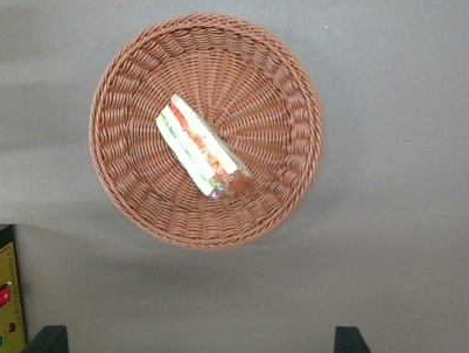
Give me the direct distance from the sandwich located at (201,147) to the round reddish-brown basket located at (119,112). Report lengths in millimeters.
Approximately 140 mm.
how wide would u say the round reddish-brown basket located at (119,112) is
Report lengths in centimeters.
Probably around 29.2 cm.
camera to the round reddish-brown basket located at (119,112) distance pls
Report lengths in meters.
Somewhere near 0.591 m.
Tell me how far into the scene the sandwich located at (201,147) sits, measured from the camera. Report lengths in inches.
Somewhere near 20.7 in.
